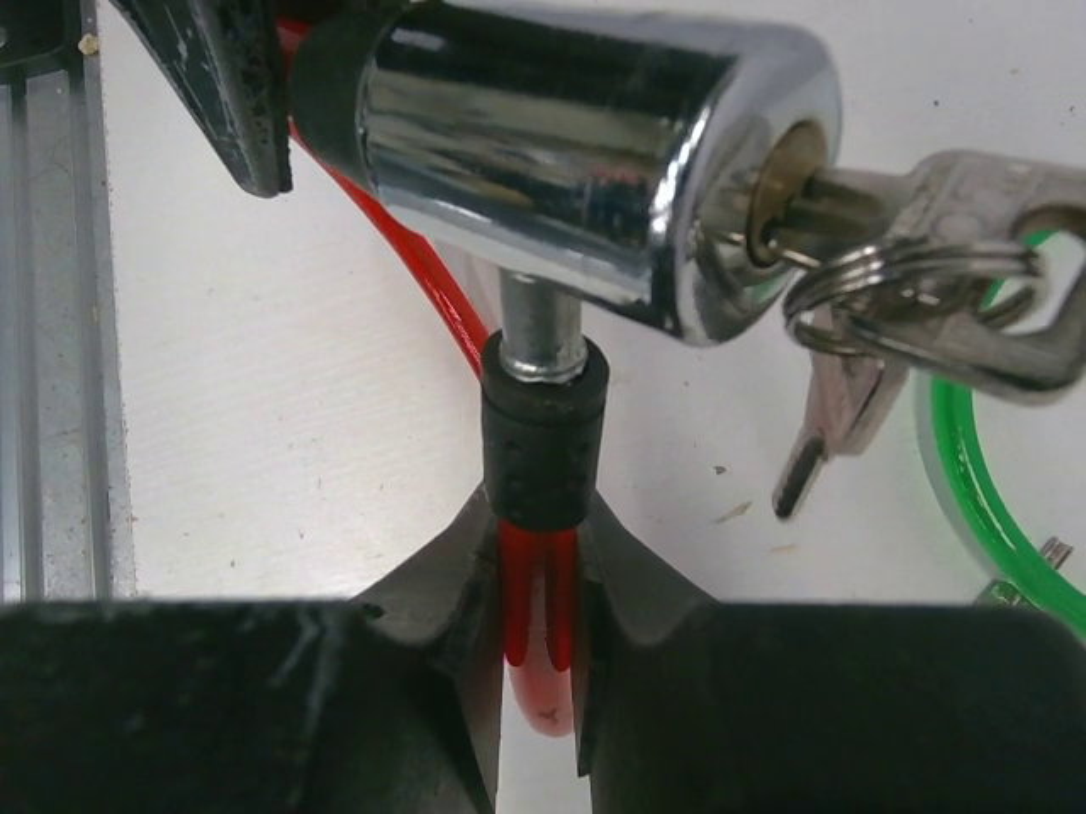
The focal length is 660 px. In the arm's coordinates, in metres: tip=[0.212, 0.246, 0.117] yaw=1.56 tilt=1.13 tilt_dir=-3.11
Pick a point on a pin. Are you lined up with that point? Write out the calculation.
Pin: at (543, 329)
Where the gripper would land if it went straight down: (539, 489)
Gap right in the image ≈ 0.009 m
Gap up in the image ≈ 0.009 m
Image right, in the arm's axes = (cos(yaw), sin(yaw)) = (cos(1.56), sin(1.56)) = (0.011, 1.000)
Image up, in the arm's axes = (-sin(yaw), cos(yaw)) = (-1.000, 0.011)
Move = gap right · image right + gap up · image up = 0.009 · (0.011, 1.000) + 0.009 · (-1.000, 0.011) = (-0.009, 0.009) m
Target = tip + move = (0.212, 0.246) + (-0.009, 0.009) = (0.203, 0.255) m
Distance to move = √((-0.009)² + 0.009²) = 0.013 m
Lined up (within 0.02 m)? 0.013 < 0.02, so yes
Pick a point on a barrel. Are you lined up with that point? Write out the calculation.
Barrel: at (543, 136)
Where the gripper would land if it went straight down: (539, 489)
Gap right in the image ≈ 0.011 m
Gap up in the image ≈ 0.018 m
Image right, in the arm's axes = (cos(yaw), sin(yaw)) = (cos(1.56), sin(1.56)) = (0.011, 1.000)
Image up, in the arm's axes = (-sin(yaw), cos(yaw)) = (-1.000, 0.011)
Move = gap right · image right + gap up · image up = 0.011 · (0.011, 1.000) + 0.018 · (-1.000, 0.011) = (-0.018, 0.011) m
Target = tip + move = (0.212, 0.246) + (-0.018, 0.011) = (0.194, 0.257) m
Distance to move = √((-0.018)² + 0.011²) = 0.021 m
Lined up (within 0.02 m)? 0.021 ≥ 0.02, so no
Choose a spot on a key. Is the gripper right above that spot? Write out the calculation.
Key: at (966, 194)
Where the gripper would land if it went straight down: (539, 489)
Gap right in the image ≈ 0.046 m
Gap up in the image ≈ 0.012 m
Image right, in the arm's axes = (cos(yaw), sin(yaw)) = (cos(1.56), sin(1.56)) = (0.011, 1.000)
Image up, in the arm's axes = (-sin(yaw), cos(yaw)) = (-1.000, 0.011)
Move = gap right · image right + gap up · image up = 0.046 · (0.011, 1.000) + 0.012 · (-1.000, 0.011) = (-0.011, 0.046) m
Target = tip + move = (0.212, 0.246) + (-0.011, 0.046) = (0.201, 0.292) m
Distance to move = √((-0.011)² + 0.046²) = 0.047 m
Lined up (within 0.02 m)? 0.047 ≥ 0.02, so no
